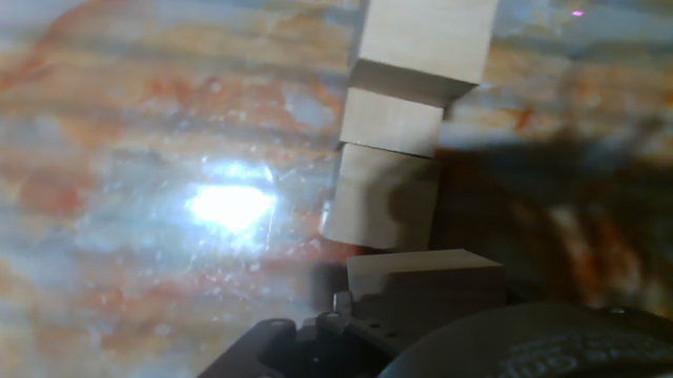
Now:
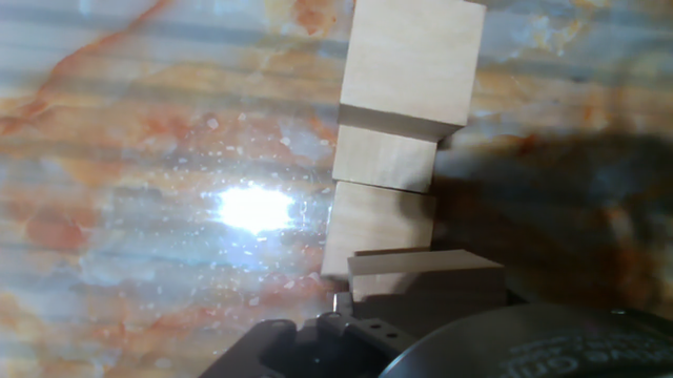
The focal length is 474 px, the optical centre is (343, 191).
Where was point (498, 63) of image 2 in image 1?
[500, 38]
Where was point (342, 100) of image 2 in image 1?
[361, 54]
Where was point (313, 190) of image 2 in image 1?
[315, 157]
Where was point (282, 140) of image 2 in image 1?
[285, 106]
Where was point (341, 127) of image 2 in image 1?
[350, 90]
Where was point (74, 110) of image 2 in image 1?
[71, 69]
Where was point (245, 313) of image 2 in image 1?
[246, 279]
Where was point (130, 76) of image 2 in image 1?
[131, 36]
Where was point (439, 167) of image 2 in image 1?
[441, 137]
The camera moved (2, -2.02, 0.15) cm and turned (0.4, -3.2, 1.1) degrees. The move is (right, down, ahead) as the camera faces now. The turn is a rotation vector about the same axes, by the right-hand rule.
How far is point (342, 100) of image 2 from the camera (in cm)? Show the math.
Match in image 1: (361, 54)
Lens distortion: small
Without the rotation = (361, 54) rotated by (-0.4, 3.2, -1.1) degrees = (385, 57)
Disparity in x = 385 - 342 = 43 px
Pixels from centre = 385 - 343 = 42 px
Depth = (focal length × move right - pixels from centre × move ahead) / disparity = (474 × 2 - 42 × 0.15) / 43 = (948 - 6.3) / 43 = 941.7 / 43 = 21.9 cm
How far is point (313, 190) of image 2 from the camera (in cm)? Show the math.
Match in image 1: (315, 157)
Lens distortion: small
Without the rotation = (315, 157) rotated by (-0.4, 3.2, -1.1) degrees = (341, 161)
Disparity in y = 161 - 190 = -29 px
Pixels from centre = 161 - 191 = -30 px
Depth = (focal length × move down - pixels from centre × move ahead) / disparity = (474 × (-2.02) - (-30) × 0.15) / (-29) = (-957.48 - (-4.5)) / (-29) = -952.98 / (-29) = 32.9 cm
